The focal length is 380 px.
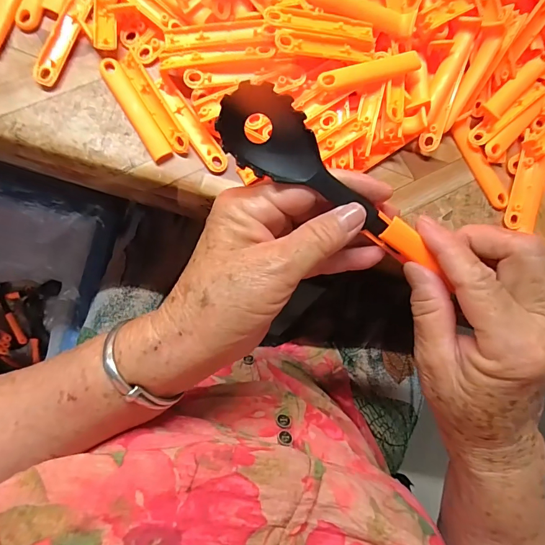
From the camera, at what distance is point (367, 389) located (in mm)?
411

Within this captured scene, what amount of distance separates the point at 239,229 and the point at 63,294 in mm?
419

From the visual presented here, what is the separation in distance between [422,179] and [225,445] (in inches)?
8.96

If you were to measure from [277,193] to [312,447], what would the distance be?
194mm

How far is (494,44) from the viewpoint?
0.263 metres

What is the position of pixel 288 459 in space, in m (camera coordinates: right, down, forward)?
(0.009, 0.102, 0.205)

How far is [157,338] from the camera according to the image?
187mm

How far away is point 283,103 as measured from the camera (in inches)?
7.12

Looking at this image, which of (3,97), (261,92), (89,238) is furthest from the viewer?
(89,238)

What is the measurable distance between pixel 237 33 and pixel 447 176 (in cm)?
18.1

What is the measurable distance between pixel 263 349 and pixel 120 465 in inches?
9.75

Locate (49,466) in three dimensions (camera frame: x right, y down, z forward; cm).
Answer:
(-10.5, 9.2, 17.8)

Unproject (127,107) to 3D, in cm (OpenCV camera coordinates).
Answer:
(-9.8, -11.2, 25.4)

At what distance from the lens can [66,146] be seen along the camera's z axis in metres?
0.250

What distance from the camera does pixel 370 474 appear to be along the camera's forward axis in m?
0.278

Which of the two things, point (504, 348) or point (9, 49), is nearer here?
point (504, 348)

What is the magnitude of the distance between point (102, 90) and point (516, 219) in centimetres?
31.3

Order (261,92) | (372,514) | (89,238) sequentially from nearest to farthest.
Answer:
(261,92) → (372,514) → (89,238)

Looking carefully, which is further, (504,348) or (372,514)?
(372,514)

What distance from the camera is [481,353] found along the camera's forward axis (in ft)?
0.617

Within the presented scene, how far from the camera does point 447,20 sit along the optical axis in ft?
0.852

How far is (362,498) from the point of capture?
21.0 cm

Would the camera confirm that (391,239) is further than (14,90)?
No
